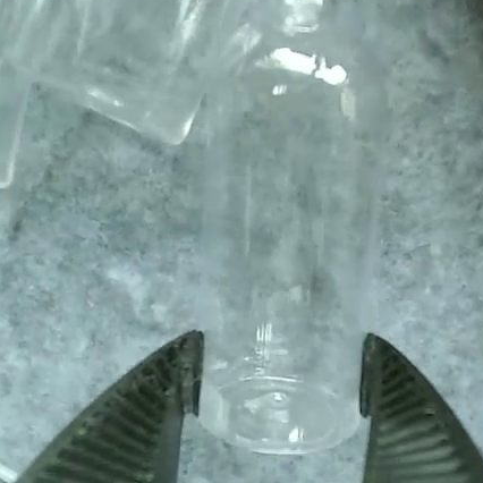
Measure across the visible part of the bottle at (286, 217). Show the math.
Actual size ≈ 4.9 cm
Edges: (203, 215), (376, 221)
Size in the image = √((376 − 203)² + (221 − 215)²) = 173 px
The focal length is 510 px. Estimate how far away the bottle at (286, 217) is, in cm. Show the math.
Depth = focal length × actual size ÷ size in the image = 510 × 4.9 ÷ 173 = 14.4 cm
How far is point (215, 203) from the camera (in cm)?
14.3
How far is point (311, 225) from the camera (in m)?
0.138
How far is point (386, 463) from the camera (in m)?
0.087
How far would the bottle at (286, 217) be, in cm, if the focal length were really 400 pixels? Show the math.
Depth = focal length × actual size ÷ size in the image = 400 × 4.9 ÷ 173 = 11.3 cm
